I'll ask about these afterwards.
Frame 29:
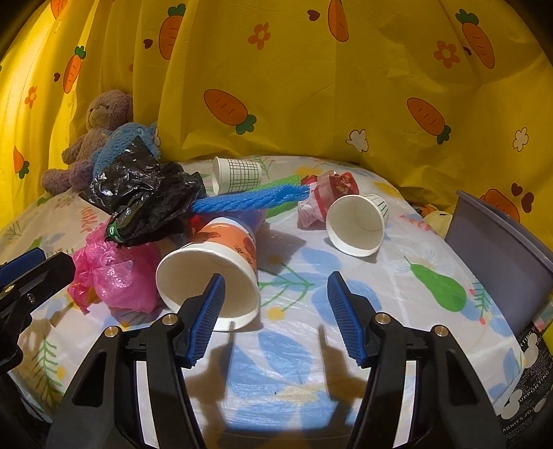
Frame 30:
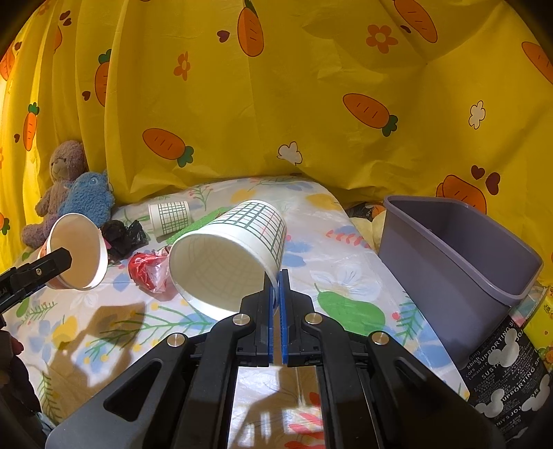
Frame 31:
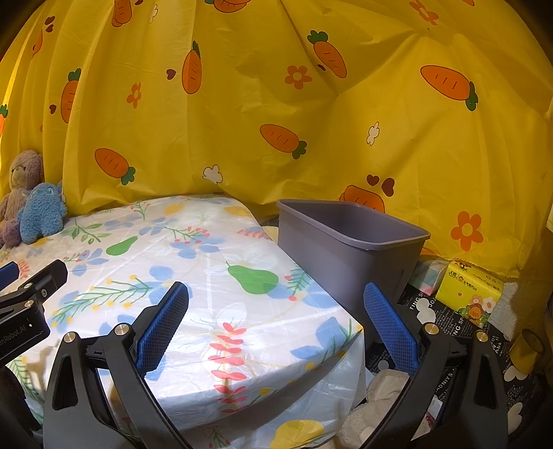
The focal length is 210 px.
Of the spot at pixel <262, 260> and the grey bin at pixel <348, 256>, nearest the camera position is the grey bin at pixel <348, 256>.
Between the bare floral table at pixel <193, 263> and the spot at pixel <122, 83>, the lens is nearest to the bare floral table at pixel <193, 263>.
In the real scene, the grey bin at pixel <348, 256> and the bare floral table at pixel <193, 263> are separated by 0.243m, point to point.
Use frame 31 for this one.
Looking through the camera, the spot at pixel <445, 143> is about 0.336m away.
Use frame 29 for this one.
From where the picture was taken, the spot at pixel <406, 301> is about 0.169m away.
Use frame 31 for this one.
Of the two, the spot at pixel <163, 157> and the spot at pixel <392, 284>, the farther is the spot at pixel <163, 157>.
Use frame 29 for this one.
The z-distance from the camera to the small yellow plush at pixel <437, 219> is 0.387m.
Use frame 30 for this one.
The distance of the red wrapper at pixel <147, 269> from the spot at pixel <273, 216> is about 0.194m.
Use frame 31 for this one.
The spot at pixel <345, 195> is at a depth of 0.619m.
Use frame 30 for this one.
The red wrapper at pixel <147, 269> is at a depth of 0.235m.
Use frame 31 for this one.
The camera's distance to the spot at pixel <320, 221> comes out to 0.473m.
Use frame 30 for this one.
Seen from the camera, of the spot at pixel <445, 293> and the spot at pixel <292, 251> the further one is the spot at pixel <292, 251>.
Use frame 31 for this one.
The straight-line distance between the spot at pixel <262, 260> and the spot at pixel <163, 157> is 0.424m.
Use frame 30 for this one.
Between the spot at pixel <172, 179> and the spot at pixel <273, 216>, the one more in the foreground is the spot at pixel <273, 216>.
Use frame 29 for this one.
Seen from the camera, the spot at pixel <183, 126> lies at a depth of 0.446m.
